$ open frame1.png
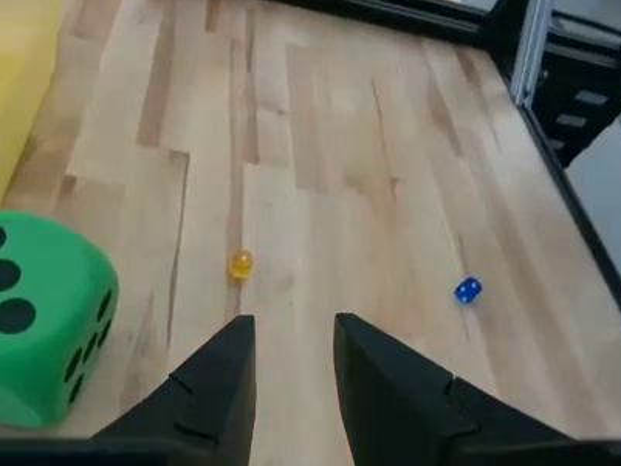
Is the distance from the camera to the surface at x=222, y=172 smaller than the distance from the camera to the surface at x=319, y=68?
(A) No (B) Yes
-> B
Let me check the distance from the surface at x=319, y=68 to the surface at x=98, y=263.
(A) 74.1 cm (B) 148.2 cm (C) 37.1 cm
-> C
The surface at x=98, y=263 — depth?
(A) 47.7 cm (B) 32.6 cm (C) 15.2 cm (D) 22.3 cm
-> D
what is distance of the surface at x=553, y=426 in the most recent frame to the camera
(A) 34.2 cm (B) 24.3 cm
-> A
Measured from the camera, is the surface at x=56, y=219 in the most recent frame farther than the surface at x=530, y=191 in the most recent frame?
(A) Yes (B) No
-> B
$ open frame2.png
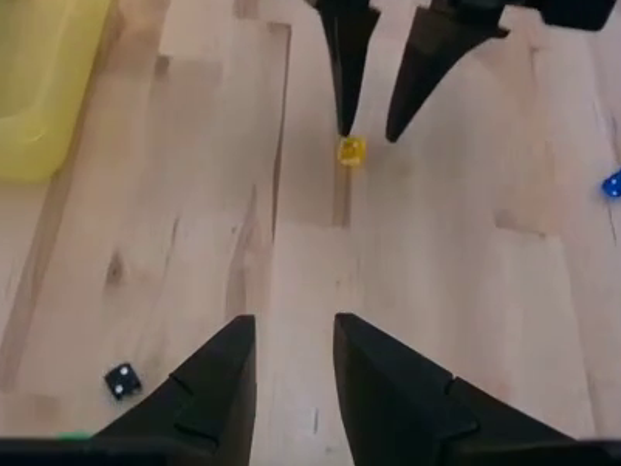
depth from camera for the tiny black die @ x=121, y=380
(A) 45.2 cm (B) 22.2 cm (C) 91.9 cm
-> B
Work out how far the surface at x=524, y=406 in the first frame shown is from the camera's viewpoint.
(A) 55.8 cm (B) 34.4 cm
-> B
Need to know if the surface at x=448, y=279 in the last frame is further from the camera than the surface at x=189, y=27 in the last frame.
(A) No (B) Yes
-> A
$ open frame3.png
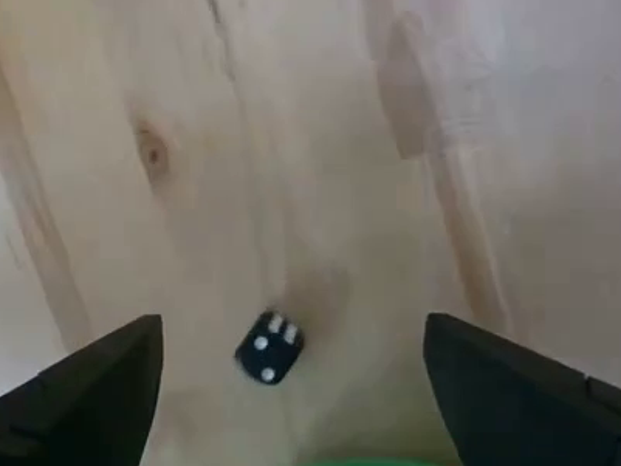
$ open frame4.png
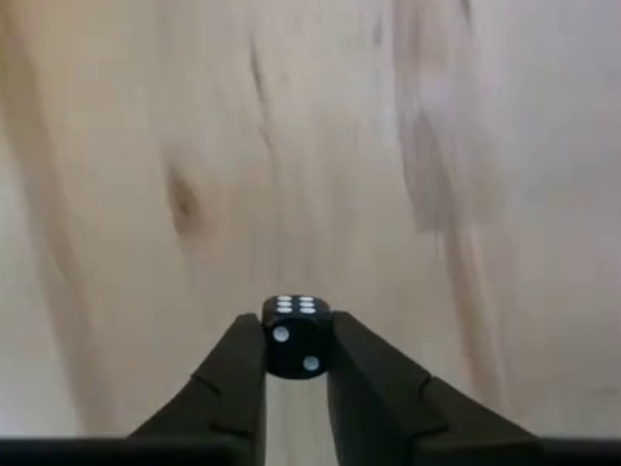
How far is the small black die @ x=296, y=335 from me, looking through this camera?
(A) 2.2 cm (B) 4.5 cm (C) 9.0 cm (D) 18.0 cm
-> C
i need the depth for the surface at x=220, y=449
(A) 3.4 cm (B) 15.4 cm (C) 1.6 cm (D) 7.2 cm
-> A
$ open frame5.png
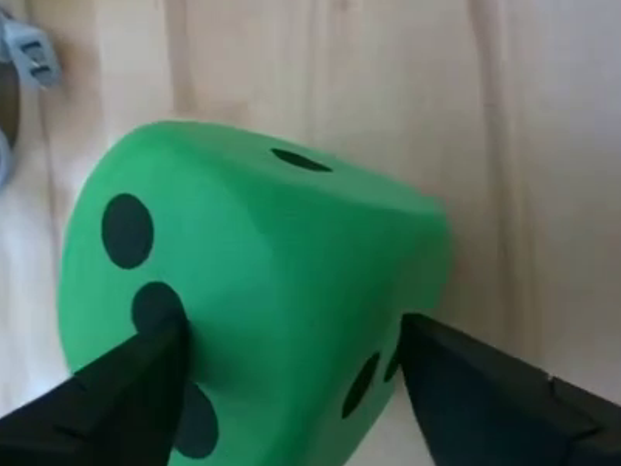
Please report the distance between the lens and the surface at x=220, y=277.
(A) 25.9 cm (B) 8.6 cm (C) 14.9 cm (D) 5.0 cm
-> B
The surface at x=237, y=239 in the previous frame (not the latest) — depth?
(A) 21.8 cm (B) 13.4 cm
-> B
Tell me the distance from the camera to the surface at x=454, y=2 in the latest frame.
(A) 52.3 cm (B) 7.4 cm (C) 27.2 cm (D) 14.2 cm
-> D
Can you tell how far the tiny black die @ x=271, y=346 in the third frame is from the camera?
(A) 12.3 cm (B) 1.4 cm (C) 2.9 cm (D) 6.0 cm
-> A
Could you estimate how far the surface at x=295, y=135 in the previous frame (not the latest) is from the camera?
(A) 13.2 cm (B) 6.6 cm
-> A
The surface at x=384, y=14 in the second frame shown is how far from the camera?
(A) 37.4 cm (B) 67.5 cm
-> A
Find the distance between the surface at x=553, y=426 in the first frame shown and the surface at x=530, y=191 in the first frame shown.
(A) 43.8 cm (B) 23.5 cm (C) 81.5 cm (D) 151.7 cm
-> B
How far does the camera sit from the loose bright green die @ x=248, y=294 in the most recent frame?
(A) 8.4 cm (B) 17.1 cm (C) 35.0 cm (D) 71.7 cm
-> A
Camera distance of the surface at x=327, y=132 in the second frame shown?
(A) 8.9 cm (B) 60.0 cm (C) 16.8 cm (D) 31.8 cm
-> D
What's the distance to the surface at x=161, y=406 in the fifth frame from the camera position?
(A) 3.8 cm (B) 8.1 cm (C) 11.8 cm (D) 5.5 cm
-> B
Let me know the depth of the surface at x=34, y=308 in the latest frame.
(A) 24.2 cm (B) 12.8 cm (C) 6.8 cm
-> A
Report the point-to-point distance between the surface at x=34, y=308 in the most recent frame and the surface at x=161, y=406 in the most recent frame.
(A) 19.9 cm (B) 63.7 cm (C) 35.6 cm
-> A
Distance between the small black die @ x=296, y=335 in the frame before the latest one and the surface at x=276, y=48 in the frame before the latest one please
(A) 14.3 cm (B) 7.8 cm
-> B
